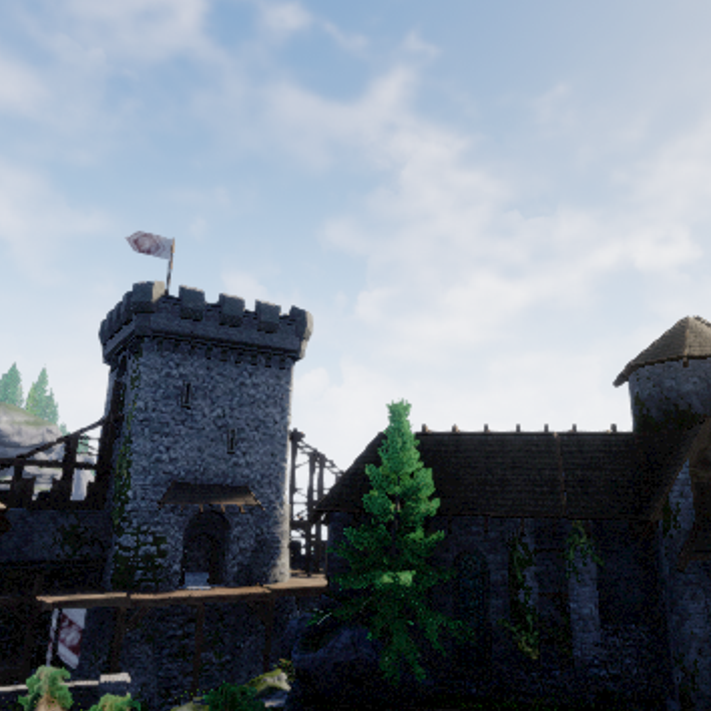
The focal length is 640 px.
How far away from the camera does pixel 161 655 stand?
3550 cm

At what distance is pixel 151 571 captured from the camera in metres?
36.7

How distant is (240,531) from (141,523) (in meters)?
5.81

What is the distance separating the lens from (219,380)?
40527mm

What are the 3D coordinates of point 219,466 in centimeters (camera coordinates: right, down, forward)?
(-810, 664, 3963)

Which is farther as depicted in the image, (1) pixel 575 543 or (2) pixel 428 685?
(1) pixel 575 543

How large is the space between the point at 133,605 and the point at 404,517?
18.2 meters

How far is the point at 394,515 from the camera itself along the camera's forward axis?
75.2 ft

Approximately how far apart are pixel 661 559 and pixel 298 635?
12.2m

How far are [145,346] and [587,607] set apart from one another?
27.4 meters

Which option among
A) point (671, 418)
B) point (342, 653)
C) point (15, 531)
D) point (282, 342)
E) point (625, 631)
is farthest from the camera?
point (282, 342)

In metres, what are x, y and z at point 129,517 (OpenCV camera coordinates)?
(-12.38, 8.82, 36.59)

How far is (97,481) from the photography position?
40728mm

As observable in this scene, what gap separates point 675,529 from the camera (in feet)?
66.9

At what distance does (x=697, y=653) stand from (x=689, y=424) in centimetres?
809

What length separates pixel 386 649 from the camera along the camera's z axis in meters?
21.2

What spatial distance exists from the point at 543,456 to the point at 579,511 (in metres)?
2.64

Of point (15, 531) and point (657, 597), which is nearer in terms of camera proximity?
point (657, 597)

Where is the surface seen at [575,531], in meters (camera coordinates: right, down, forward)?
(8.00, 6.32, 23.65)

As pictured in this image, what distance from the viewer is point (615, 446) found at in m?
25.2

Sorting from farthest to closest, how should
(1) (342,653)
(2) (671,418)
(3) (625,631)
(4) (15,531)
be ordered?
(4) (15,531) > (2) (671,418) > (3) (625,631) > (1) (342,653)

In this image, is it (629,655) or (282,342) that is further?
(282,342)

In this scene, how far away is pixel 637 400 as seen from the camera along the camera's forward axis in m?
26.3
